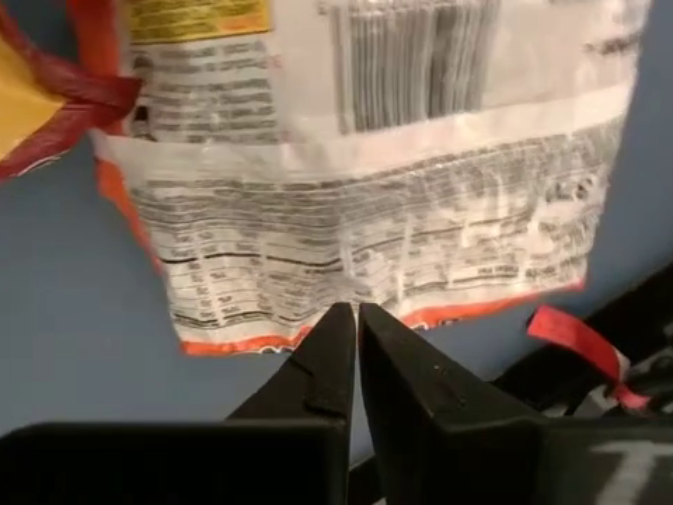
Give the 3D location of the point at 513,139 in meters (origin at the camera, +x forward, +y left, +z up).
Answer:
(0.101, -0.039, 0.025)

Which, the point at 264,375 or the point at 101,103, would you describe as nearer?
the point at 101,103

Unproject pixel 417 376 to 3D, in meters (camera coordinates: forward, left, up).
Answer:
(0.070, -0.012, -0.019)

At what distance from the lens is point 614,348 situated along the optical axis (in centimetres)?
18.9

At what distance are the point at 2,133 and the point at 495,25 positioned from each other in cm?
9.9

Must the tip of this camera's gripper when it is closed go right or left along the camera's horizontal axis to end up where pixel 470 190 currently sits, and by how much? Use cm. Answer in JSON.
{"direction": "right", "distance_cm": 2.4}

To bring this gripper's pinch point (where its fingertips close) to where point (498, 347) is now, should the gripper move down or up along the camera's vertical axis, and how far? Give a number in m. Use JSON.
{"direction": "down", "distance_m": 0.023}

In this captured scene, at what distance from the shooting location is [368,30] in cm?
8.2

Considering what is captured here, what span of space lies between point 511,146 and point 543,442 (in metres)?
0.079

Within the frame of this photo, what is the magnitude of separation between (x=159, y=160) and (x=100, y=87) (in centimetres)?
1.7

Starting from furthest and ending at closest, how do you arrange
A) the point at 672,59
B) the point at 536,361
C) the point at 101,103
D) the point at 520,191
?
the point at 536,361 > the point at 672,59 > the point at 520,191 > the point at 101,103

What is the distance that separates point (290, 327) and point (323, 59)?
75 mm

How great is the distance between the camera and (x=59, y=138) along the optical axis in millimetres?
94

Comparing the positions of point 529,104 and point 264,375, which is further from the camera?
point 264,375

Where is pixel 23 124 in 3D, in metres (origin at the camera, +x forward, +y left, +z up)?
(0.089, 0.063, 0.026)

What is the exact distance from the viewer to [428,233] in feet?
0.383

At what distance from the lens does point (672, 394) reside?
0.199m

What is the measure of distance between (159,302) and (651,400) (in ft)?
0.671

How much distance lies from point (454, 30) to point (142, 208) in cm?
7.6

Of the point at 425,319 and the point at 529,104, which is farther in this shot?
the point at 425,319

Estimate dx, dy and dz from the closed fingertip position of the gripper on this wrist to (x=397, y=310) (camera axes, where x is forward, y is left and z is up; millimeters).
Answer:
(24, -10, 2)

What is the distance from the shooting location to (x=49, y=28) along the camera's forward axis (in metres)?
0.094

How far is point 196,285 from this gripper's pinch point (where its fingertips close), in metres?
0.046

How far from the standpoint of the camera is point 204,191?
0.326 feet

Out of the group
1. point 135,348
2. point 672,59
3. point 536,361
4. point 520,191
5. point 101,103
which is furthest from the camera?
point 536,361

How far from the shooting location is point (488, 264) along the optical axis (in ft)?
0.426

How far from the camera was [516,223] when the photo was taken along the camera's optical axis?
0.121 metres
